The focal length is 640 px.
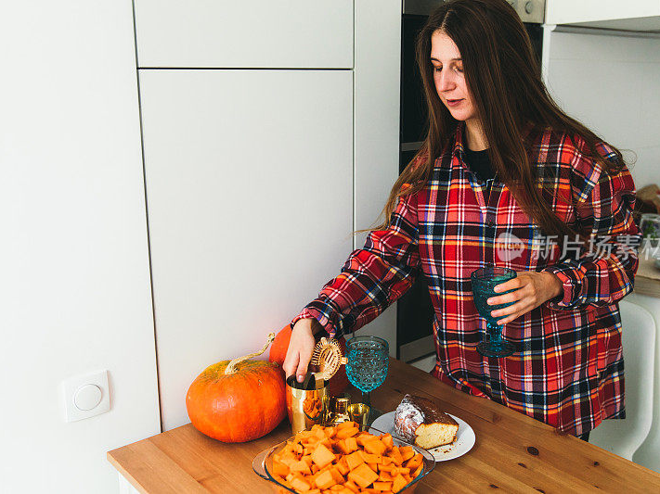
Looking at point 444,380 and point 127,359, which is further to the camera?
point 444,380

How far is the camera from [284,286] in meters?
1.47

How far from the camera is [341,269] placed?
5.08 ft

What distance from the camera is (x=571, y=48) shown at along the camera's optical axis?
1934 mm

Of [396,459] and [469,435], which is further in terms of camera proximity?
[469,435]

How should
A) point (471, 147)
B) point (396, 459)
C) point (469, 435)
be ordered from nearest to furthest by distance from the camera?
1. point (396, 459)
2. point (469, 435)
3. point (471, 147)

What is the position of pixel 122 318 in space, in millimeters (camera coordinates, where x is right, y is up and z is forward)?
(-394, -136, 1224)

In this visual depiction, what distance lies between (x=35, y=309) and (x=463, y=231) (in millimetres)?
866

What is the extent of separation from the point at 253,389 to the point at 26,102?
0.64 metres

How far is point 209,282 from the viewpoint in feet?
4.38

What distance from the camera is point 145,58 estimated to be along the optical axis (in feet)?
3.85

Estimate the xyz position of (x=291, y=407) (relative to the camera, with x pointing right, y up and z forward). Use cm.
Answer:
(-7, -31, 122)

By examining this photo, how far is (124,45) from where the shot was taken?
1.14 metres

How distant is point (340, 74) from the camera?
1.46 m

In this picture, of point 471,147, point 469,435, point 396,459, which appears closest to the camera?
point 396,459

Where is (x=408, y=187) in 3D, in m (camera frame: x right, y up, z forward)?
(0.18, 0.14, 1.46)

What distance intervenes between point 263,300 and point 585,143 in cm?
77

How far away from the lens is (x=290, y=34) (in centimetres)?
136

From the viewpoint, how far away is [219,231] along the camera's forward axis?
1331 mm

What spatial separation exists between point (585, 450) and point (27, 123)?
1.14 m

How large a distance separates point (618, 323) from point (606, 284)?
0.20m

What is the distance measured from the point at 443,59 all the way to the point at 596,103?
3.19 feet

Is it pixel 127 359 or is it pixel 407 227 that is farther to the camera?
pixel 407 227
